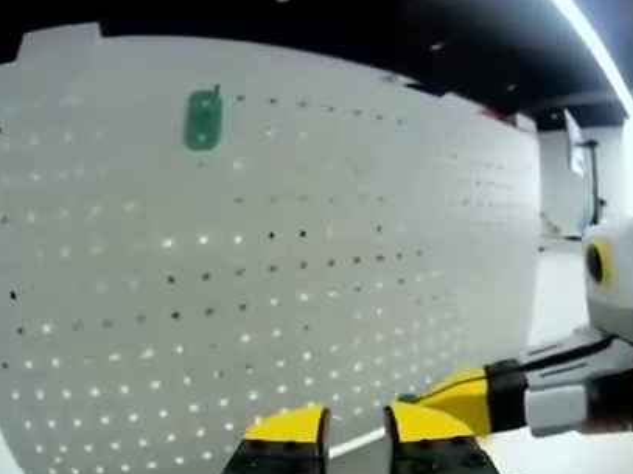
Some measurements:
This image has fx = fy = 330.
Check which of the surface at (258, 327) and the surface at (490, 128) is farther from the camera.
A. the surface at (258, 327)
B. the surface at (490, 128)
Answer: B
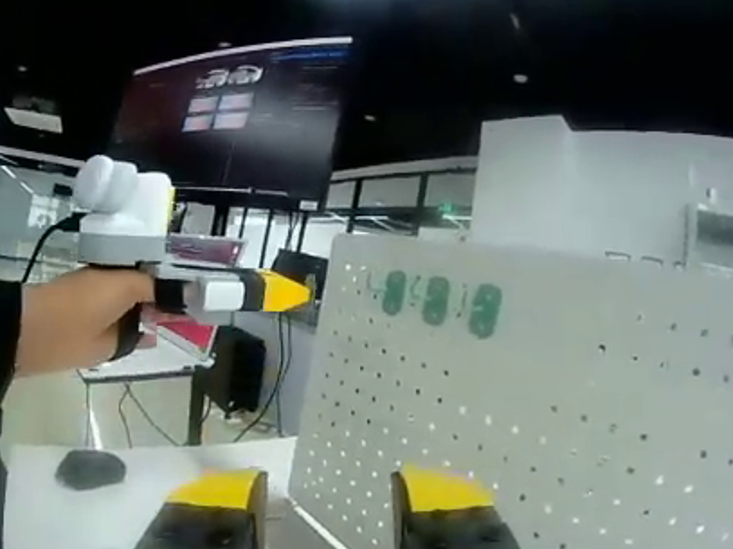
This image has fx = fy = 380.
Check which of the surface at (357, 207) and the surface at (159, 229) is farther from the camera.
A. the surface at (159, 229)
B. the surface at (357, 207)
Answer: B
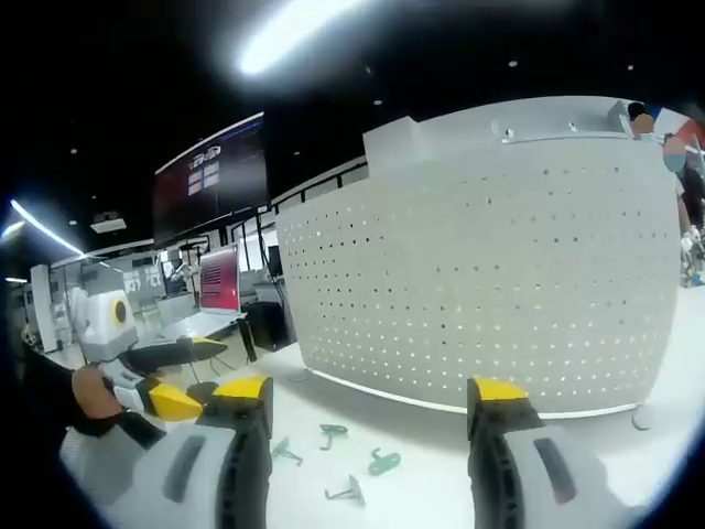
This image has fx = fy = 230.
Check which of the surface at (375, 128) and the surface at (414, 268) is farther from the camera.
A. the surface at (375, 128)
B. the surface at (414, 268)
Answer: A
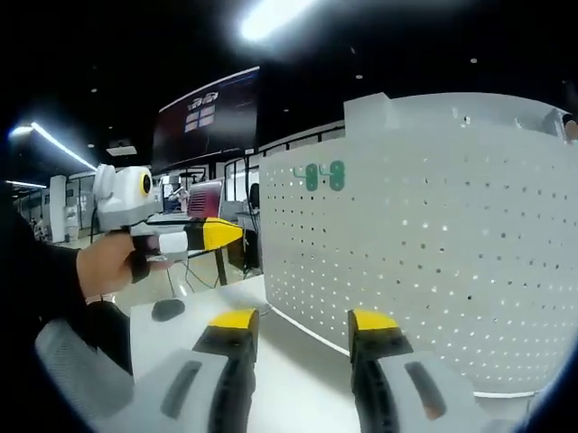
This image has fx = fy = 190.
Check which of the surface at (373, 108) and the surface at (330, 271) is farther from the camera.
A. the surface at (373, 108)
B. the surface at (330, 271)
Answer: A
